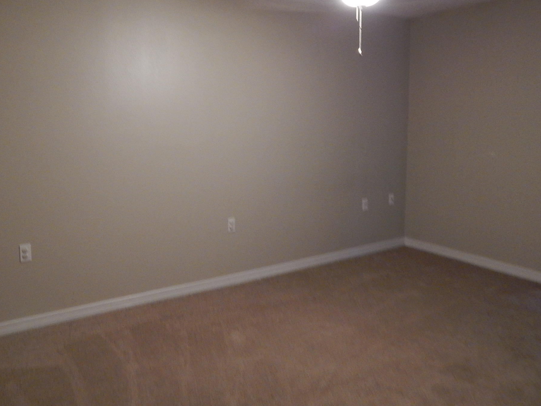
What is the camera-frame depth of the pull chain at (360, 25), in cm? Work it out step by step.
Opposite edges: (359, 5), (359, 54)
True size across the view ≈ 25.3 cm
Size in pixels = 54 − 5 = 49 px
Focal length ≈ 450 px
Depth = focal length × true size ÷ size in pixels = 450 × 25.3 ÷ 49 = 232.3 cm
